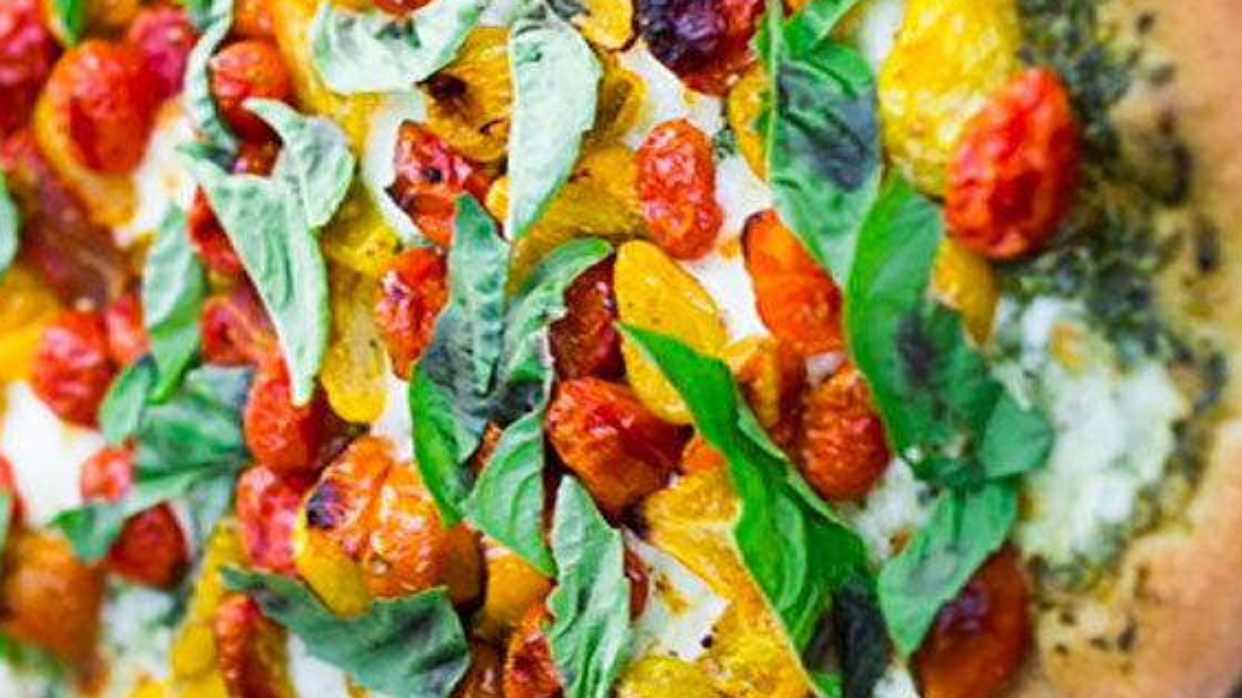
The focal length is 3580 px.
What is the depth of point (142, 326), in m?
0.69
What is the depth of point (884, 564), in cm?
60.1
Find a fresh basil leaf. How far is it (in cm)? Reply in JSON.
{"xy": [769, 503], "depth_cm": 59.7}
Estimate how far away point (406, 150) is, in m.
0.64
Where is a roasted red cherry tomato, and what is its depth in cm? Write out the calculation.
Pixel: (1014, 168)
Edges: (987, 254), (1047, 67)
Size in the image = √((1047 - 987)² + (254 - 67)²) = 196 px
Real size ≈ 3.2 cm
Distance from the camera = focal length × real size / size in the image = 3580 × 3.2 / 196 = 58.4 cm
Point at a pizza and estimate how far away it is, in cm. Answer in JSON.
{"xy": [439, 236], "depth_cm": 64.1}
